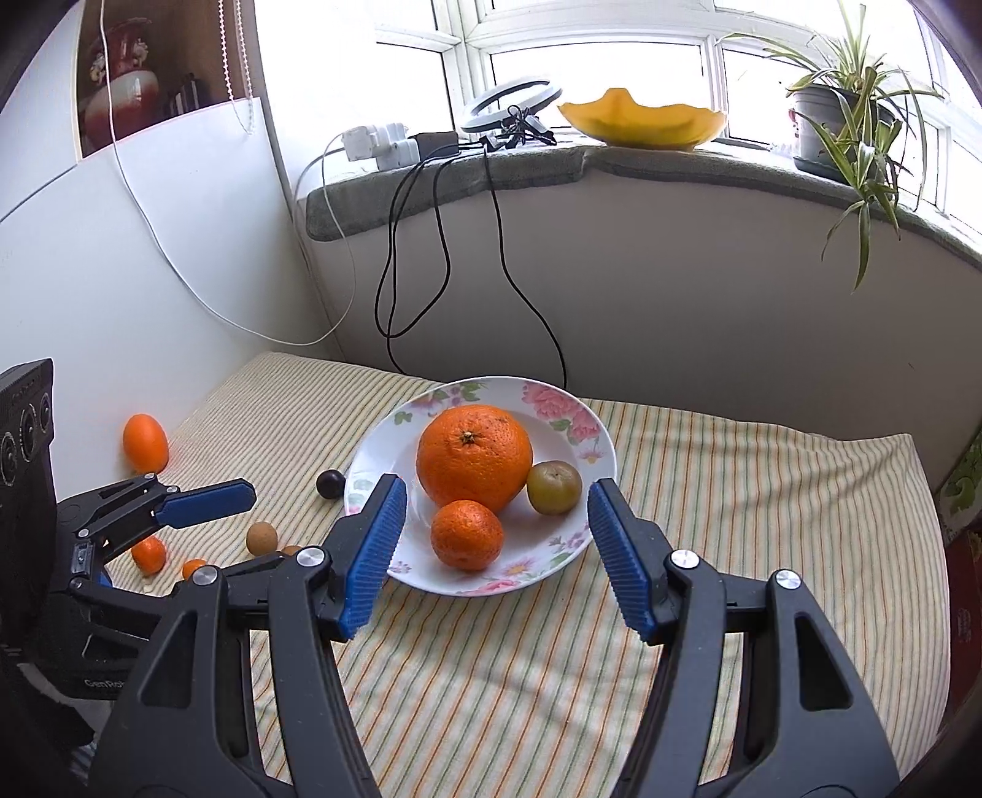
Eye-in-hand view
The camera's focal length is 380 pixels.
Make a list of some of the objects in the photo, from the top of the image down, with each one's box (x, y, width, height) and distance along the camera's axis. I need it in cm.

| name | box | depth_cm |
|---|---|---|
| yellow bowl | [559, 88, 168, 62] | 27.8 |
| white power adapter | [341, 123, 79, 48] | 41.4 |
| white floral plate | [344, 377, 273, 219] | 26.9 |
| orange fruit | [416, 405, 117, 108] | 20.9 |
| green round fruit | [527, 460, 55, 55] | 20.8 |
| black ball | [316, 470, 30, 30] | 26.4 |
| orange fruit | [430, 500, 74, 71] | 17.7 |

